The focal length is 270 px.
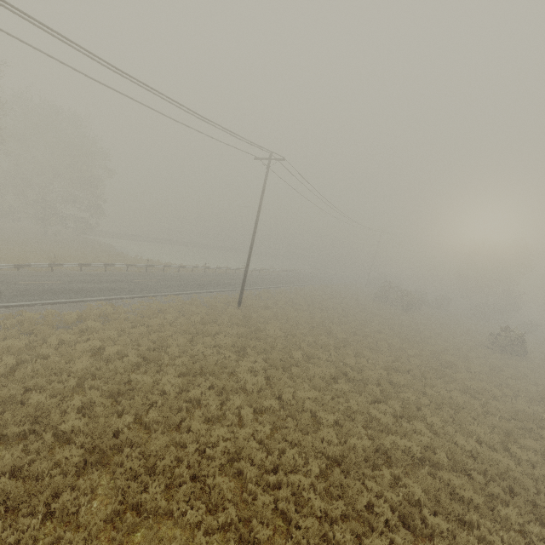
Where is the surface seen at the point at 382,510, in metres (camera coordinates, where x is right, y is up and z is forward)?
(2.73, -5.89, 6.74)

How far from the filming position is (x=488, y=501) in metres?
8.12

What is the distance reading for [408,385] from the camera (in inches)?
557

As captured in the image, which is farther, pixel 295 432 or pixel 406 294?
pixel 406 294

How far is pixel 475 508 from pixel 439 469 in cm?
118

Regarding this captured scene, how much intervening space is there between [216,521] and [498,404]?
15.0 metres

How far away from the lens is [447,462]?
883 cm

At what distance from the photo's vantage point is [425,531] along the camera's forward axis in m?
6.59

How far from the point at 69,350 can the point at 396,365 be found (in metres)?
16.9

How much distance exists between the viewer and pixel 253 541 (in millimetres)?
5684

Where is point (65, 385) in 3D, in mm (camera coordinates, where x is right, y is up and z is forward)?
(-6619, -3617, 8734)

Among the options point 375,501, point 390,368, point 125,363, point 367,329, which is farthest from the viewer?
point 367,329

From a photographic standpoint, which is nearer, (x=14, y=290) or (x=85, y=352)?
(x=85, y=352)

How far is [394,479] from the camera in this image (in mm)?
8094

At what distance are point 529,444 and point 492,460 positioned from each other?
2811 millimetres

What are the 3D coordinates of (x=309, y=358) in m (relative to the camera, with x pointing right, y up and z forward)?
(2.05, -4.79, 15.09)

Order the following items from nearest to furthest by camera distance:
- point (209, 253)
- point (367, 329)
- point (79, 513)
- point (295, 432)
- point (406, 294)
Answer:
point (79, 513) → point (295, 432) → point (367, 329) → point (406, 294) → point (209, 253)

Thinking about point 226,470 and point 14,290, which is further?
point 14,290

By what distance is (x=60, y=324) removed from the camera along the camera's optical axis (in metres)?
13.3

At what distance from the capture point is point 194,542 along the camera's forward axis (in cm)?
555

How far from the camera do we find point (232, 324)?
61.0ft
